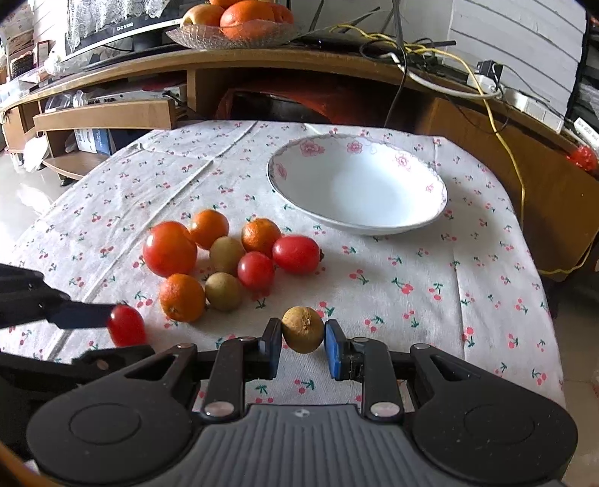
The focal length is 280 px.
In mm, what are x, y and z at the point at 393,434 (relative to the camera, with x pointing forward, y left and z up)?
(45, -19, -39)

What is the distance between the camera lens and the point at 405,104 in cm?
56.2

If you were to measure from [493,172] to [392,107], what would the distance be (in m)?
0.194

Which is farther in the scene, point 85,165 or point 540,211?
point 85,165

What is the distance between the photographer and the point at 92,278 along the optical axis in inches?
7.78

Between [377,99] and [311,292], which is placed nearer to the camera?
[311,292]

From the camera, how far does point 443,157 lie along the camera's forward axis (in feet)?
1.163

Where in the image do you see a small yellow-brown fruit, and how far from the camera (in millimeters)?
(302,329), 133 millimeters

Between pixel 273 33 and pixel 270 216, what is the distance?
0.303m

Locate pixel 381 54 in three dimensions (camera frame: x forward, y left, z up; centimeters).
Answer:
(40.4, -14.4, 33.9)

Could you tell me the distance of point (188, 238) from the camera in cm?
19.5

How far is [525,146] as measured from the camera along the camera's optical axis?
322 mm

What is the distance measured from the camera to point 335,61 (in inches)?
13.46

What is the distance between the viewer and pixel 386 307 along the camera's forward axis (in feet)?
0.636

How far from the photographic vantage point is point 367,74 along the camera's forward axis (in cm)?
35.7

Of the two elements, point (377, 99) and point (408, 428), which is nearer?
point (408, 428)

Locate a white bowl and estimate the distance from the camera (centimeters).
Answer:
[432,179], 27.9 centimeters

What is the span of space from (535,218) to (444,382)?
1.638 feet

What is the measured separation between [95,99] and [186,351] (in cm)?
72.3
